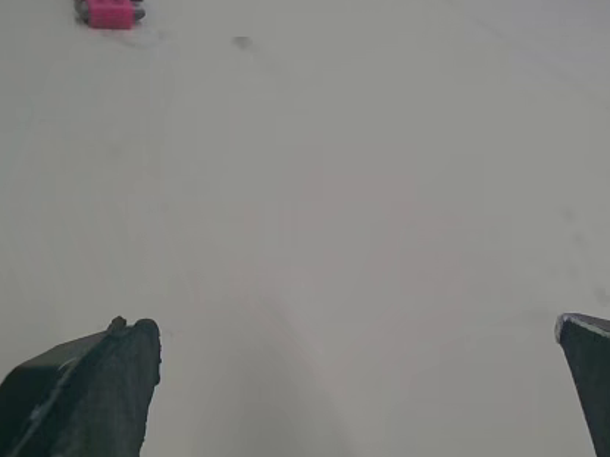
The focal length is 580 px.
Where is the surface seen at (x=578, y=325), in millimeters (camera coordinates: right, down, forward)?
(45, 16, 91)

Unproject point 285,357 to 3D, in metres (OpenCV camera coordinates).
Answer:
(-0.005, 0.036, 0.157)

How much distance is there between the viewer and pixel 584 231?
23.9 centimetres

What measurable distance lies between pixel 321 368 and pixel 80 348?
0.303 ft

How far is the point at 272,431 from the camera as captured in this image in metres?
0.142

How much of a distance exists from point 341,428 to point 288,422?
1.5cm

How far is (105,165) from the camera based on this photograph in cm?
18.7

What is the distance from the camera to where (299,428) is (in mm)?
145

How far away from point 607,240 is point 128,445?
8.79 inches

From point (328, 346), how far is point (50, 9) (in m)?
0.173

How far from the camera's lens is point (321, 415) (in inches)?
5.86

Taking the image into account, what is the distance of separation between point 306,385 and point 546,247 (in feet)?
0.405

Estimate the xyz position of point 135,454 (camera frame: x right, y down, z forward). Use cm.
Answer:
(-2.5, 3.4, 8.5)

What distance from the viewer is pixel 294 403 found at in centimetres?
14.9

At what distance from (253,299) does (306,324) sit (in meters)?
0.017

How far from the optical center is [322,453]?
14.2 cm

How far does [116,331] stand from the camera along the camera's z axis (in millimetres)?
85

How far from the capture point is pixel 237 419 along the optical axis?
141 mm
